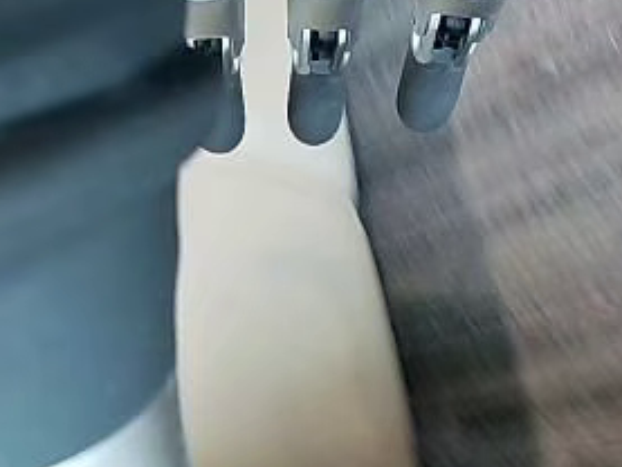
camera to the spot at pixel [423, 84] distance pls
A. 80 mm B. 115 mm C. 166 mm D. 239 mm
C. 166 mm
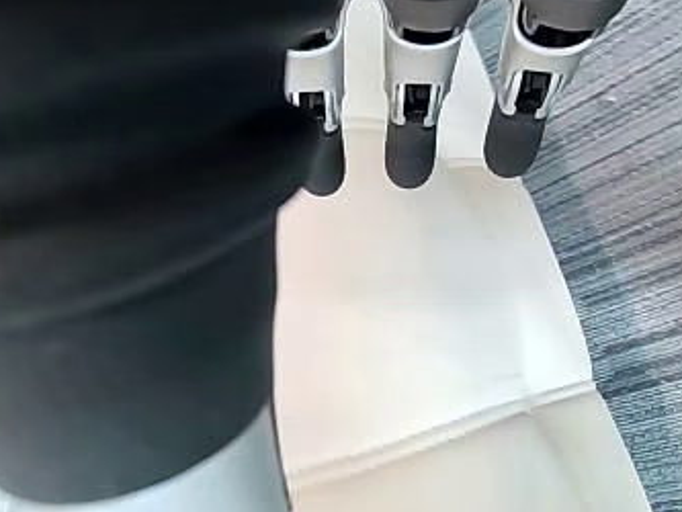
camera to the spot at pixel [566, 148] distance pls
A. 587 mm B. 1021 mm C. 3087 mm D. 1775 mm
A. 587 mm
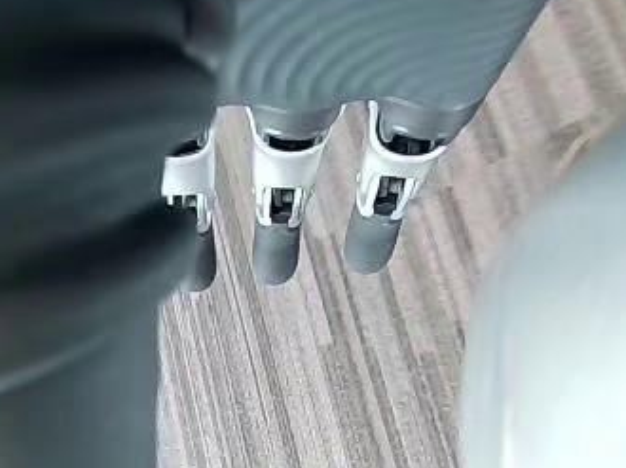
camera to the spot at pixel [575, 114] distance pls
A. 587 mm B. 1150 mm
A. 587 mm
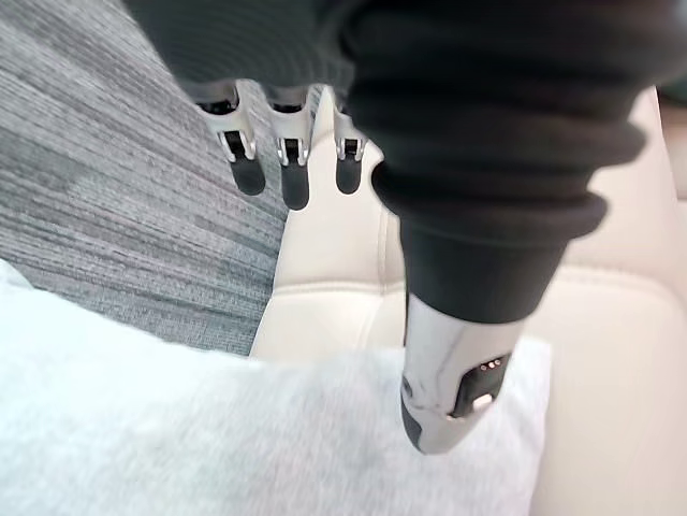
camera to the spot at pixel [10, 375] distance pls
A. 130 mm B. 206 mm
A. 130 mm
